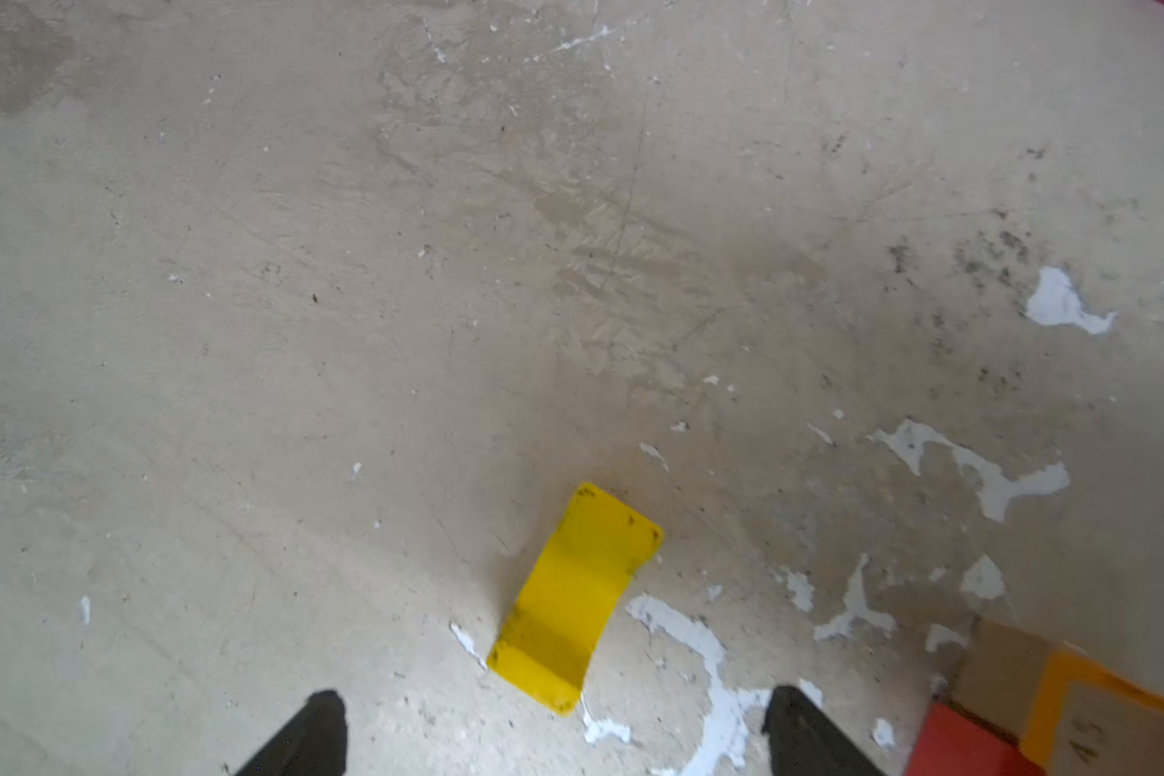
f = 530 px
Scanning the photo from its right edge to its left, does the centre come after or before the tower? -> After
For someone facing the camera, would it be right to tell them the tower is on their right compared to the yellow block seen at 575,598? -> No
If you crop this photo a little at a time from the top edge, which of the tower or the yellow block seen at 575,598 gets cut off first? -> The yellow block
